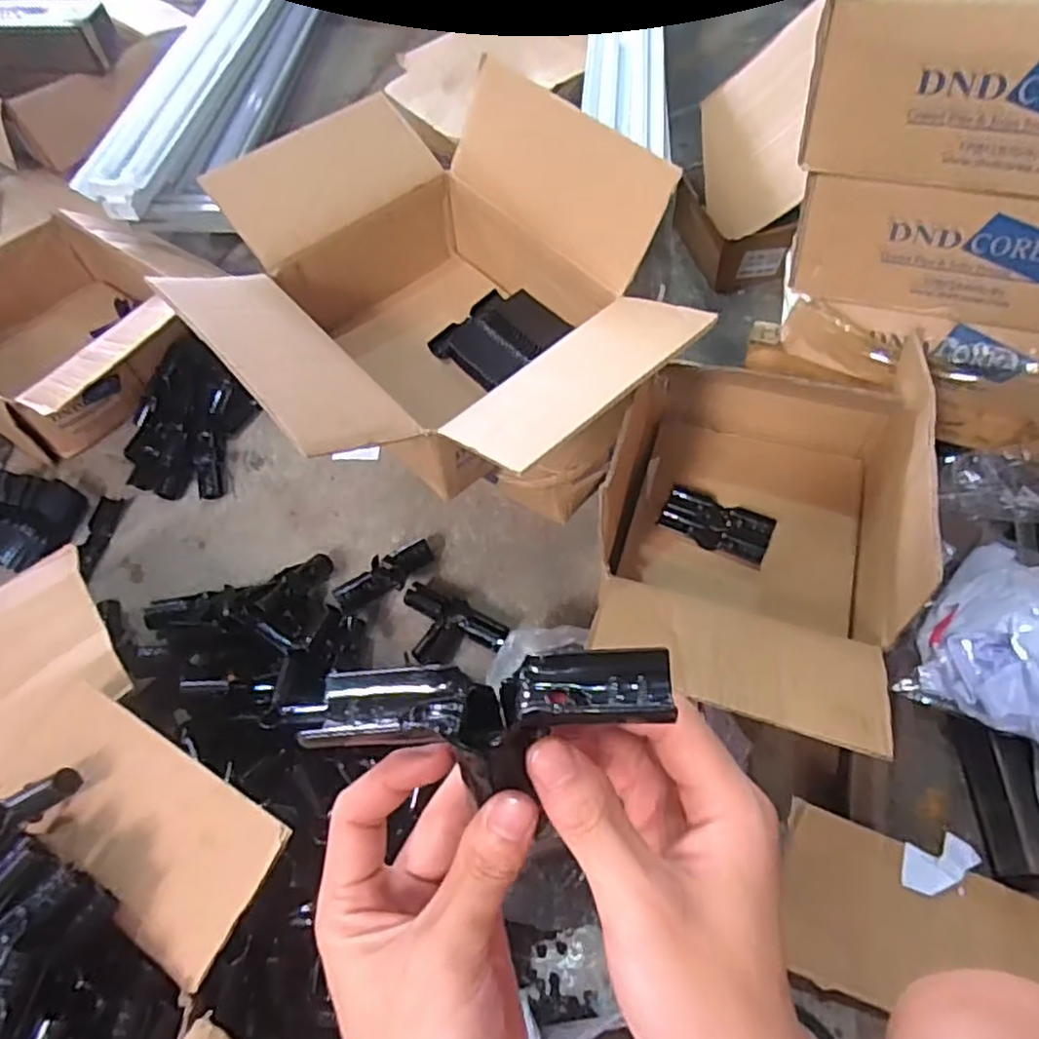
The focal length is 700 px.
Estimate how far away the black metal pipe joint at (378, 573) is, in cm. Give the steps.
Edge pixels: (332, 604), (434, 547)
True span ≈ 14.4 cm
Apparent span = √((434 − 332)² + (604 − 547)²) = 117 px
Distance = focal length × true span / apparent span = 700 × 14.4 / 117 = 86.2 cm
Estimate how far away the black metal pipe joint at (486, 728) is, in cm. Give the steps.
Edge pixels: (297, 742), (675, 703)
True span ≈ 13.6 cm
Apparent span = √((675 − 297)² + (742 − 703)²) = 380 px
Distance = focal length × true span / apparent span = 700 × 13.6 / 380 = 25.1 cm
